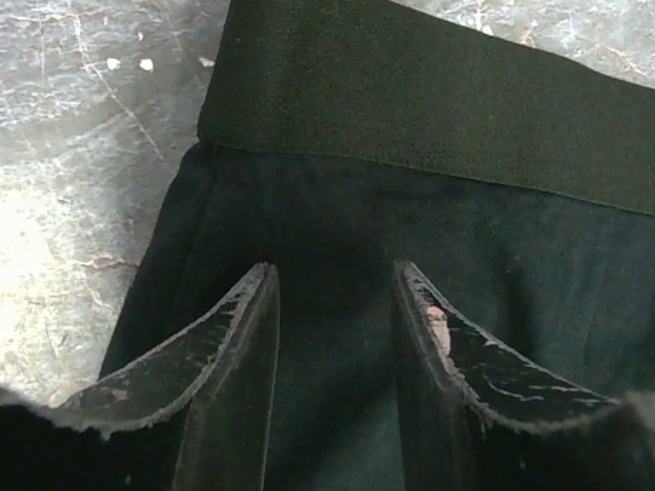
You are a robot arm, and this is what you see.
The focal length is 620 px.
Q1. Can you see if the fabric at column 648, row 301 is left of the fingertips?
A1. No.

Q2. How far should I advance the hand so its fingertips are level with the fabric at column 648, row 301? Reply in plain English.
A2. The fabric at column 648, row 301 lies ahead of the gripper tips, along the gripper axis, by 0.016 m.

